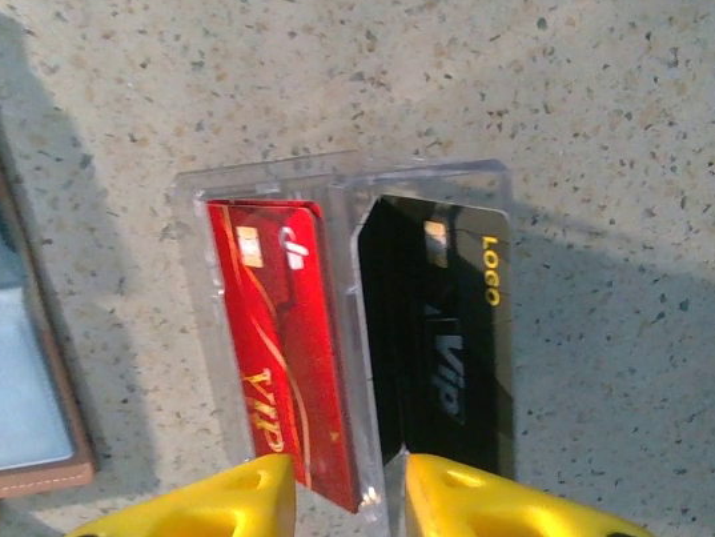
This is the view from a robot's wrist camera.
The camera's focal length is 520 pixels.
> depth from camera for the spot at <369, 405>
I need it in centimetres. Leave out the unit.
12.9
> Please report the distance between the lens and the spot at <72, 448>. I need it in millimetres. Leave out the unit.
173
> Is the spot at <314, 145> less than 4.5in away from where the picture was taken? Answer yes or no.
No.
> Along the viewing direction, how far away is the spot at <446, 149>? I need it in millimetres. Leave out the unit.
166
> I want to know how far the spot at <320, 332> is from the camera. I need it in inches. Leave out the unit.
5.0
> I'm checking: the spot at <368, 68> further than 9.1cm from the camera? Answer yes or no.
Yes.
